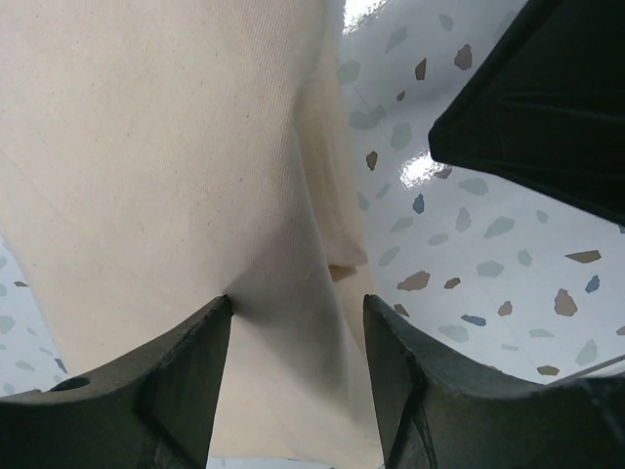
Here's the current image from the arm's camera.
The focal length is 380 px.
The TCP must translate sideways to align with the tan cloth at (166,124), by 4 cm left.
From the viewpoint of this photo, the tan cloth is 13 cm away.
